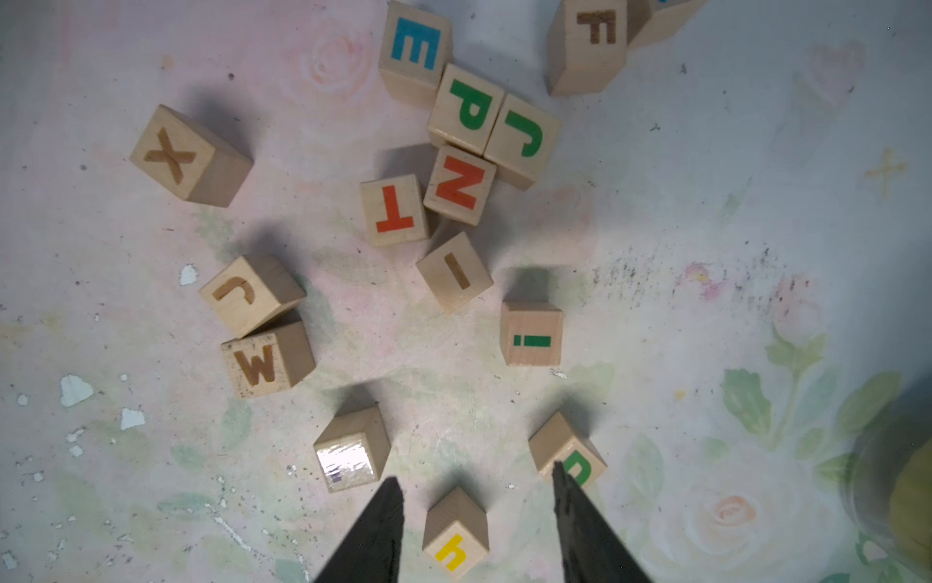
Question: I'm curious how wide the small light-wood letter cube at (451, 268) is. Measure in inches.
Answer: 1.1 in

Question: Please compute the straight-line distance between the small light-wood letter cube at (451, 268) and the light-wood letter block at (454, 525). Measure in inches.
Answer: 5.5 in

